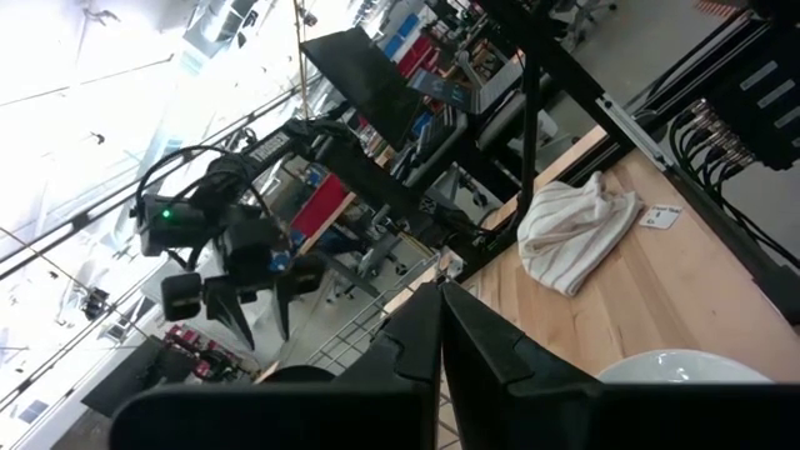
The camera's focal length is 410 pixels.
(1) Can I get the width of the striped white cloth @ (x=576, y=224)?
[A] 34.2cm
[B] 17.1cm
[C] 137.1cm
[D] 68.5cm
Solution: [B] 17.1cm
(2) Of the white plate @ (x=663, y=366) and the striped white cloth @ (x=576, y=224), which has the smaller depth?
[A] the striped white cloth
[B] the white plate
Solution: [B] the white plate
